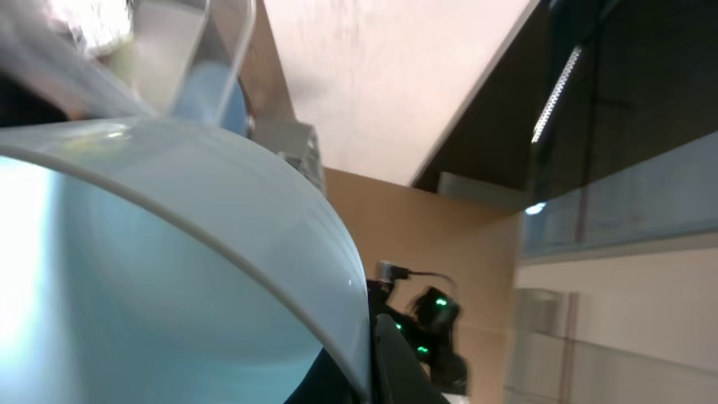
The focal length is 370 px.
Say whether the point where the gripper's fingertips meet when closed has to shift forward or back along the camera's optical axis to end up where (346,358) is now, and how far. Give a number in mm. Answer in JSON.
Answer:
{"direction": "back", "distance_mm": 27}

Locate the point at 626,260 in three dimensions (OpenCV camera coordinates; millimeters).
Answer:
(1439, 315, 1958)

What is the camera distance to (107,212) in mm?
115

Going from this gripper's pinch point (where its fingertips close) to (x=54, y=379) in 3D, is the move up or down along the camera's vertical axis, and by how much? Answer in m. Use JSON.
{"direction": "down", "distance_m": 0.019}

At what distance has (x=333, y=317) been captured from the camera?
0.232 feet

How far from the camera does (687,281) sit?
5.552ft

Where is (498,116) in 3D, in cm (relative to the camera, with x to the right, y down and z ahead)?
(44.9, -28.4, 119.1)

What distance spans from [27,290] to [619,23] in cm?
274.5

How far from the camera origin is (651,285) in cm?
183.1

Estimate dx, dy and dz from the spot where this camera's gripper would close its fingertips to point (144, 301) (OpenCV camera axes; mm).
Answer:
(-75, 1, 31)

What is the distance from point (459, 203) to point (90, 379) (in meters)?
1.219

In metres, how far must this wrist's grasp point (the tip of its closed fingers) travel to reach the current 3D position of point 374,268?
1.117

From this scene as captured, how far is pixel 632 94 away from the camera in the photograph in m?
1.983

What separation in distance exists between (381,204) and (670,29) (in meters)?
1.844

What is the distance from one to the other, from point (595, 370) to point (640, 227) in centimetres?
85.8

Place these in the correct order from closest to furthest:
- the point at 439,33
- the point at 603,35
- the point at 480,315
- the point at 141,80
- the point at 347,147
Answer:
the point at 141,80, the point at 439,33, the point at 347,147, the point at 480,315, the point at 603,35

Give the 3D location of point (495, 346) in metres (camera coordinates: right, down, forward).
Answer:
(0.433, 0.464, 1.173)

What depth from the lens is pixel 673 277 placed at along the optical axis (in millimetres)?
1746

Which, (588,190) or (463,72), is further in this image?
(588,190)

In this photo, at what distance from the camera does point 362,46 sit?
1.959 ft

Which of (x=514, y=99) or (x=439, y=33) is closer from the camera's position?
(x=439, y=33)

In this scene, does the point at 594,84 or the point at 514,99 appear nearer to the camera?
the point at 514,99

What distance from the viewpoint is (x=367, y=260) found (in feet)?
3.932

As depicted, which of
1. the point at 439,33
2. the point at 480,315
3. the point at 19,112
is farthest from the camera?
the point at 480,315

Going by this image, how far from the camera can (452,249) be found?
122.1 centimetres

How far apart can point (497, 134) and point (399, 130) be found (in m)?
0.499

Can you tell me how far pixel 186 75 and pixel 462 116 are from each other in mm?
606
